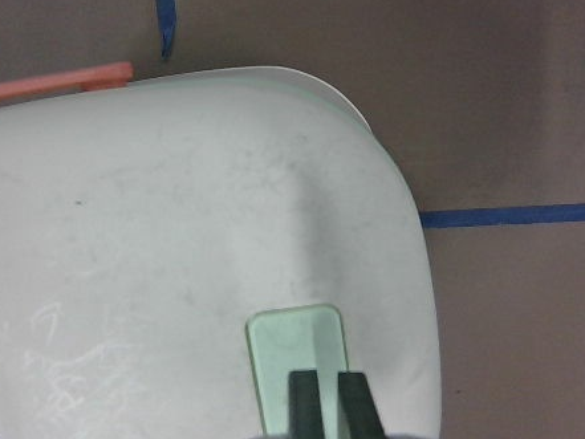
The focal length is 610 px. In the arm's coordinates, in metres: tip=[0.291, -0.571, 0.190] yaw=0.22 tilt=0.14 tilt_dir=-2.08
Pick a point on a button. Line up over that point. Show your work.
Button: pixel (297, 346)
Where the gripper would land: (332, 224)
Gap right in the picture: about -0.008 m
Gap up in the picture: about 0.015 m (measured parallel to the ground, though from here the point appears below the landing spot)
Picture right, in the arm's axes = (cos(yaw), sin(yaw)) = (cos(0.22), sin(0.22)) = (0.976, 0.218)
Picture up, in the arm's axes = (-sin(yaw), cos(yaw)) = (-0.218, 0.976)
Move = gap right * picture right + gap up * picture up = -0.008 * (0.976, 0.218) + 0.015 * (-0.218, 0.976) = (-0.011, 0.013) m
Goal = tip + move = (0.291, -0.571) + (-0.011, 0.013) = (0.280, -0.558) m
Distance to move = sqrt((-0.011)^2 + 0.013^2) = 0.017 m
Already lined up (within 0.02 m)? 0.017 < 0.02, so yes
